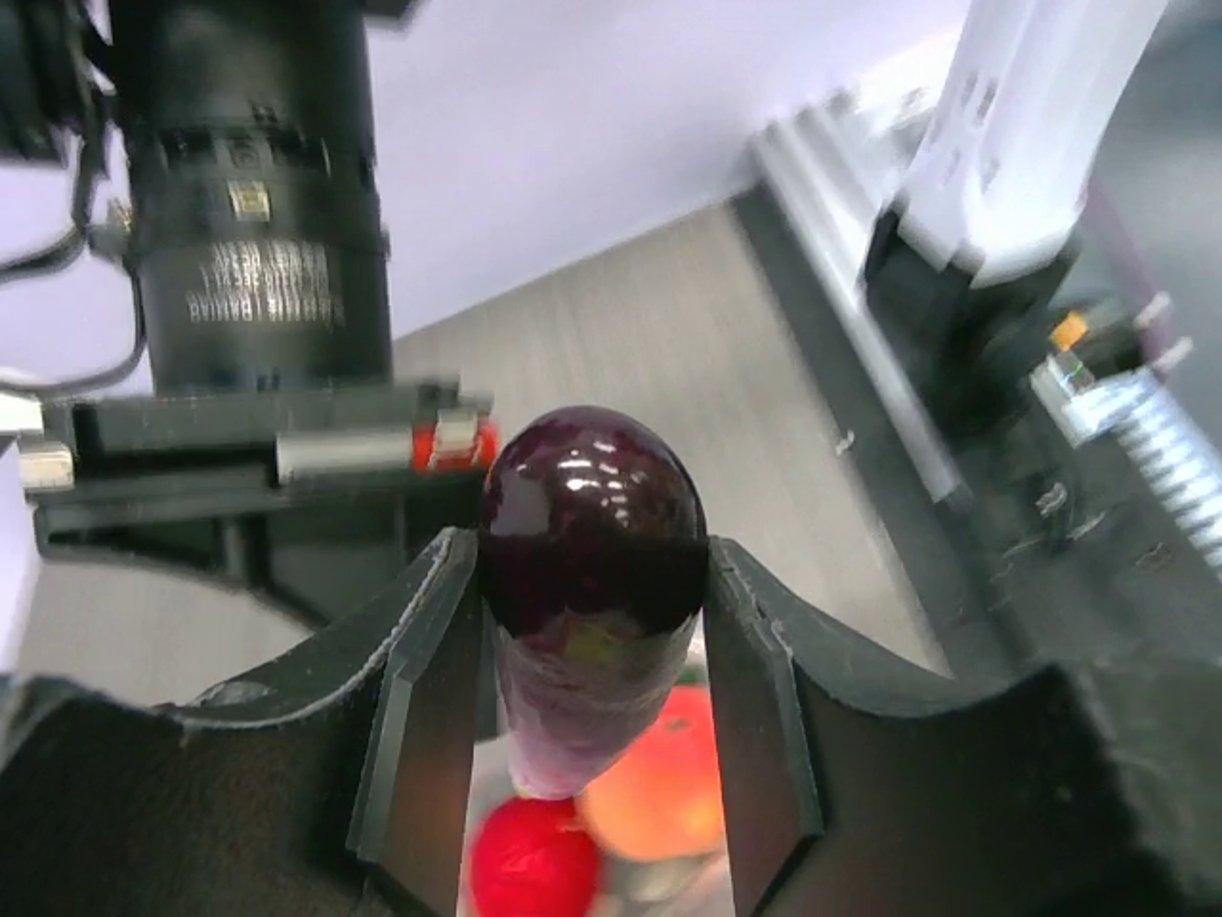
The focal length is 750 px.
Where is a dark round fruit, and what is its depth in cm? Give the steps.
Location: (592, 514)
Edges: (480, 521), (703, 521)
Apparent size = 703 − 480 = 223 px
Physical size ≈ 4.0 cm
Distance = focal length × physical size / apparent size = 750 × 4.0 / 223 = 13.5 cm
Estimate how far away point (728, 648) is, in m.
0.115
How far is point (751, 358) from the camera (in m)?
0.530
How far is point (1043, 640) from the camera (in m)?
0.381
